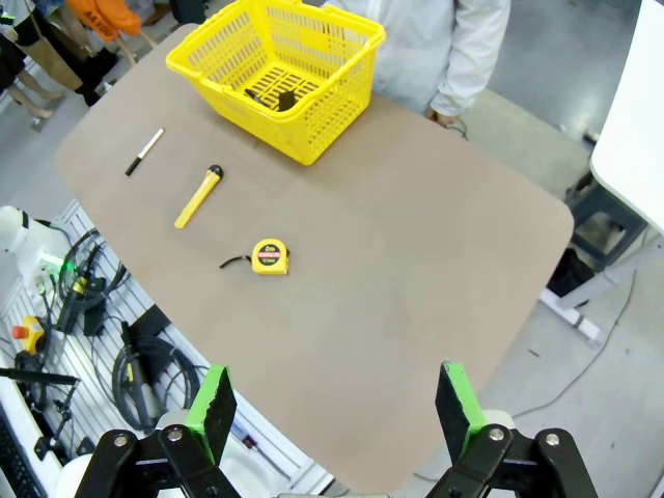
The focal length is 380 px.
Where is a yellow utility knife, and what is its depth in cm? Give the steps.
Pixel: (215, 173)
Edges: (175, 225), (219, 167)
Size in the image = √((219 - 175)² + (225 - 167)²) = 73 px
Physical size ≈ 14.0 cm
Depth = focal length · physical size / size in the image = 380 · 14.0 / 73 = 72.9 cm
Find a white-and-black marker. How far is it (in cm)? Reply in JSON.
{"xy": [158, 135], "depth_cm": 77.9}
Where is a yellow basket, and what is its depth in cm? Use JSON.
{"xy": [271, 47], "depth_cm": 75.5}
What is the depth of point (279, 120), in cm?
50.3
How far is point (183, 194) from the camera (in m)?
0.711
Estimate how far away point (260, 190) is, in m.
0.683
